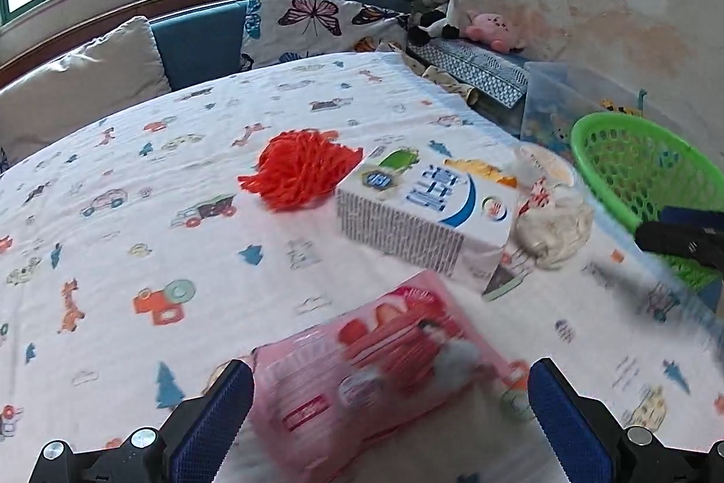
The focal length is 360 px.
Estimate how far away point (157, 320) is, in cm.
18.8
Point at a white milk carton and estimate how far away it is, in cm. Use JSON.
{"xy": [423, 207], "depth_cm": 20.9}
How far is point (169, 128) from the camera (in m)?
0.35
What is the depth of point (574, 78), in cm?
93.6
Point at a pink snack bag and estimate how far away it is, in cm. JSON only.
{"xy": [335, 387], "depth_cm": 14.6}
